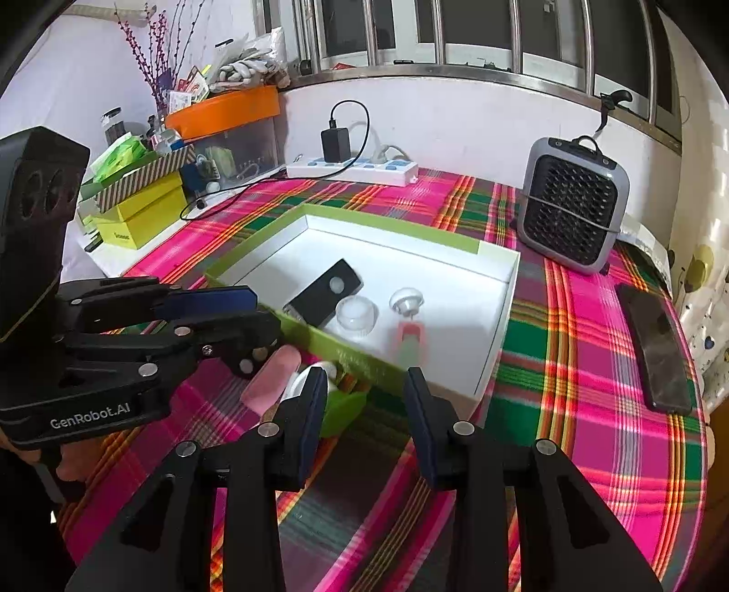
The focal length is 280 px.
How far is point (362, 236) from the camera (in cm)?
29.4
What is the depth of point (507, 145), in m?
0.395
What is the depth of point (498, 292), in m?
0.227
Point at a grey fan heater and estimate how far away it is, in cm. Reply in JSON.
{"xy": [571, 204], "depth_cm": 21.0}
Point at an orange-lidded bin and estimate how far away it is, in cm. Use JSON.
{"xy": [216, 127], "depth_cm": 41.5}
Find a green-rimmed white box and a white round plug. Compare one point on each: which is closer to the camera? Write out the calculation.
Green-rimmed white box: pixel (499, 336), depth ≈ 16.1 cm
White round plug: pixel (406, 300), depth ≈ 20.4 cm
Compare the depths: 16.1 < 20.4
Closer: green-rimmed white box
